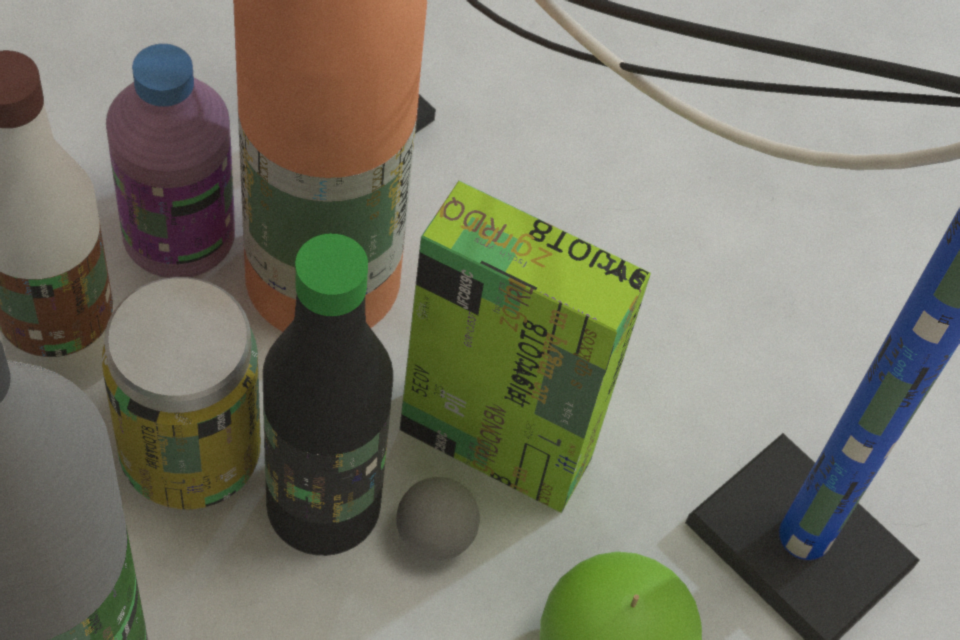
Please work out how wide the ball is. Use centimetres.
It's about 4.1 centimeters across.

What's the z-distance of the box from the camera, in centimetres?
It's 82.3 centimeters away.

Looking at this photo, what's the depth of the ball, in centimetres?
88.2 centimeters, roughly.

